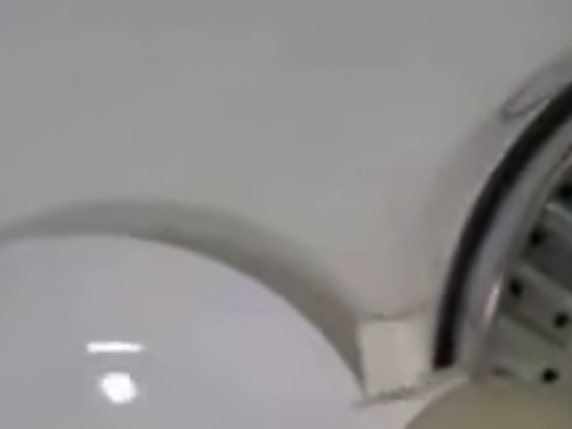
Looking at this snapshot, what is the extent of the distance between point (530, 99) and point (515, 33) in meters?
0.037

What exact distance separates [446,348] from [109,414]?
0.784 feet

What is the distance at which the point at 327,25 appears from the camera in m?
0.491

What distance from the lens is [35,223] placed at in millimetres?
493

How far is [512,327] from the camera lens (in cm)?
35.4

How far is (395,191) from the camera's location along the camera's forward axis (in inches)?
19.58

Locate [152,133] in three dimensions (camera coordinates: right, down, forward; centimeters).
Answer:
(-6.6, -4.0, 49.2)

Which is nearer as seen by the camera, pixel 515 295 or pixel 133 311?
pixel 515 295

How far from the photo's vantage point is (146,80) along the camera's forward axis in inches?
19.29

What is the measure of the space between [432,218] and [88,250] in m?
0.183

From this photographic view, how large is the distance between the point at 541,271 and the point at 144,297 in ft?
0.728

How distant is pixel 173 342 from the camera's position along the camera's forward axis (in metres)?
0.490

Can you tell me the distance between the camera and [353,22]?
49.1 centimetres

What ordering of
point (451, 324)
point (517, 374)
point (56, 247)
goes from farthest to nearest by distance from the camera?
point (56, 247) > point (517, 374) > point (451, 324)

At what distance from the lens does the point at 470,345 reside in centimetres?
30.1

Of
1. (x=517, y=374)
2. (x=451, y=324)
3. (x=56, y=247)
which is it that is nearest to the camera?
(x=451, y=324)

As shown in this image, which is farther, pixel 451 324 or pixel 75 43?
pixel 75 43

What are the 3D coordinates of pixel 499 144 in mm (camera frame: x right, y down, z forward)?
(122, -40, 497)

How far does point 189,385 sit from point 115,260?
0.078 metres

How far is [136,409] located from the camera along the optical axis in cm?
49.6

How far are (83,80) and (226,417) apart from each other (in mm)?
190

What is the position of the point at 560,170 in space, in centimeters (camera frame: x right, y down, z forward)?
(10.4, -1.7, 32.8)

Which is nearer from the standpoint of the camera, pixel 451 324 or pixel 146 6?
pixel 451 324
